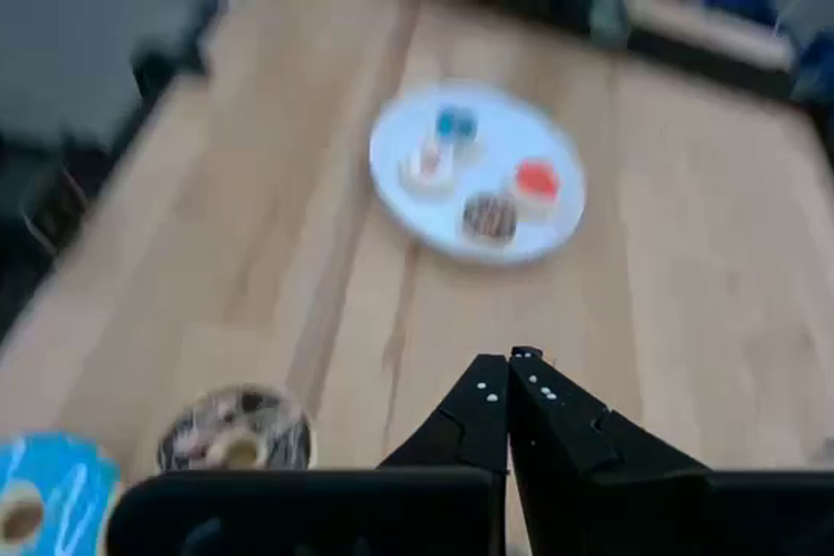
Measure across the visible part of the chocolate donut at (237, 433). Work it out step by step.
Real size ≈ 7.1 cm
Edge pixels: (168, 429), (308, 426)
Apparent size = √((308 − 168)² + (429 − 426)²) = 140 px
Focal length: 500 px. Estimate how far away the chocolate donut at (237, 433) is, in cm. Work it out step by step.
Depth = focal length × real size / apparent size = 500 × 7.1 / 140 = 25.4 cm
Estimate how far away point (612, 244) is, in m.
0.45
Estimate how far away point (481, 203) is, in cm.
42.1
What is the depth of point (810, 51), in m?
2.29
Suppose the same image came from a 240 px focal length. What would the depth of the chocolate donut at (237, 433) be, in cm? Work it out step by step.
Depth = focal length × real size / apparent size = 240 × 7.1 / 140 = 12.2 cm
